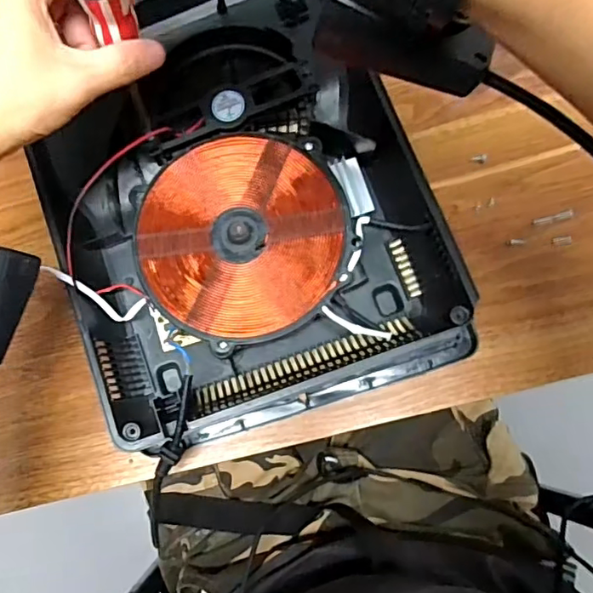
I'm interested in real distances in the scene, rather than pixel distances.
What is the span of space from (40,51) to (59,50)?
0.43 inches

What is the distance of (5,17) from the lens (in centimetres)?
27.7

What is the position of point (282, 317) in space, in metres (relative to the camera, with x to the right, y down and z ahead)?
(-0.011, 0.016, 0.396)

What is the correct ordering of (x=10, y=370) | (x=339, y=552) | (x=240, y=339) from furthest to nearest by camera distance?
1. (x=339, y=552)
2. (x=10, y=370)
3. (x=240, y=339)

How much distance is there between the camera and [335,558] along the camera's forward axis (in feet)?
1.660

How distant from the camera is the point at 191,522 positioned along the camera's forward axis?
53.1 centimetres

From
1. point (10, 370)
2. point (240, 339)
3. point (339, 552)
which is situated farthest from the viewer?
point (339, 552)

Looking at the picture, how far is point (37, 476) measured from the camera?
1.379ft

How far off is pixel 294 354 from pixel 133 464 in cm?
15.9

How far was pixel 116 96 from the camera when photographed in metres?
0.430

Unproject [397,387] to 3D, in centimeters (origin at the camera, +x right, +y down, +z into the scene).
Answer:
(7.8, 7.2, 43.7)

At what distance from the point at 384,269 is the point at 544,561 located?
339 millimetres

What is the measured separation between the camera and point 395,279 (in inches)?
17.32

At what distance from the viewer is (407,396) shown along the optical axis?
435mm

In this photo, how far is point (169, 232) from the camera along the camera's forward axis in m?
0.411

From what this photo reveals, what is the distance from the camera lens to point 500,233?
18.49 inches

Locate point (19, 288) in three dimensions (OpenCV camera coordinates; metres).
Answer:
(-0.164, -0.005, 0.309)

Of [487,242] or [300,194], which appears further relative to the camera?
[487,242]

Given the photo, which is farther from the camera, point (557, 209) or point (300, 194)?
point (557, 209)

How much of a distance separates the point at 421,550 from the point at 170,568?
0.274m

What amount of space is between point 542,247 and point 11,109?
0.389 m

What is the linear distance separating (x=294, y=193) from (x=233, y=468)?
0.300 metres

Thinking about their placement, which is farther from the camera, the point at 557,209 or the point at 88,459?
the point at 557,209
